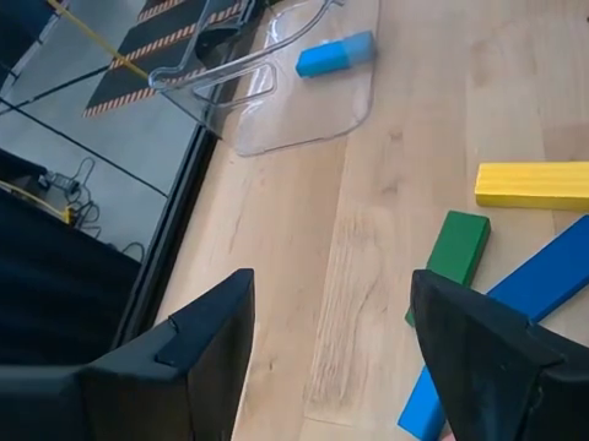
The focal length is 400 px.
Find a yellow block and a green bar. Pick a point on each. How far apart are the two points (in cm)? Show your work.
Yellow block: at (555, 185), depth ≈ 22.1 cm
Green bar: at (461, 239), depth ≈ 23.3 cm
Gap across the image ≈ 5.7 cm
Depth gap = 23.3 - 22.1 = 1.2 cm
Distance = √(gap across the image² + depth gap²) = √(5.7² + 1.2²) = 5.8 cm
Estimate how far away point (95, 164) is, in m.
2.498
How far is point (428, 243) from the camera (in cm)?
25.6
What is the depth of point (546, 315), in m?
0.202
